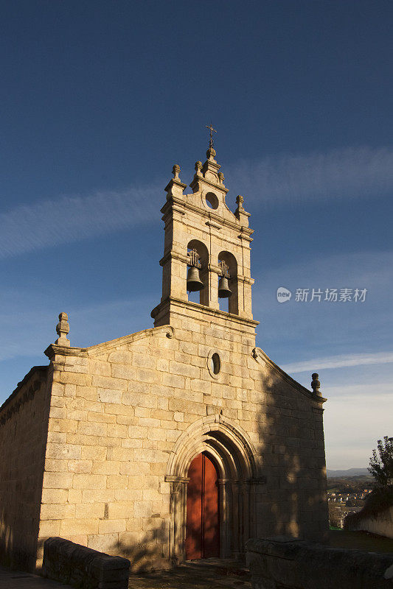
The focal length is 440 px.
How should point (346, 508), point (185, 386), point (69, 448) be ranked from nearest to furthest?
point (69, 448), point (185, 386), point (346, 508)

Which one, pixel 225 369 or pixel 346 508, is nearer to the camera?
pixel 225 369

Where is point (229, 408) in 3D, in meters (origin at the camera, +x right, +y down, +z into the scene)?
(0.84, 2.89, 11.23)

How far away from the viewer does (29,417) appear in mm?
10602

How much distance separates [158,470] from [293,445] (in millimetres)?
4355

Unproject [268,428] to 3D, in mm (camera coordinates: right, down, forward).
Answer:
(1905, 3565, 11789)

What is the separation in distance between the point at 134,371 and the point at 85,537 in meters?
3.34

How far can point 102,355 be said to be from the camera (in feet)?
31.2

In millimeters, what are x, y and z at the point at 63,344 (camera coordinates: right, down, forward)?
(-2756, 1028, 9141)

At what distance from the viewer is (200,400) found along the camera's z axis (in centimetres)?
1077

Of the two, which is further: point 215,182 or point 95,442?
point 215,182

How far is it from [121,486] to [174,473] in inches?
51.6

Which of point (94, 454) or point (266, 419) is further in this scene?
point (266, 419)

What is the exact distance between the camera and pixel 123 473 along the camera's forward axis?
9109 millimetres

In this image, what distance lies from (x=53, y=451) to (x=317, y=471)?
25.2ft

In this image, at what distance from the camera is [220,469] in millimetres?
11172

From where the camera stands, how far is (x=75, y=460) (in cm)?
859

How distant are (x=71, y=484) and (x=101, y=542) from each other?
1275 millimetres

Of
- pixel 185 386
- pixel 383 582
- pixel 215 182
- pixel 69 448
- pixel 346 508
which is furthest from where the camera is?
pixel 346 508

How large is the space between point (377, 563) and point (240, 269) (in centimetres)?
938

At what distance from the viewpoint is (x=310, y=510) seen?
1204 centimetres

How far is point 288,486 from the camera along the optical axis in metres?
11.7

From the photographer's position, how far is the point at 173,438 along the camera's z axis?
10023 millimetres
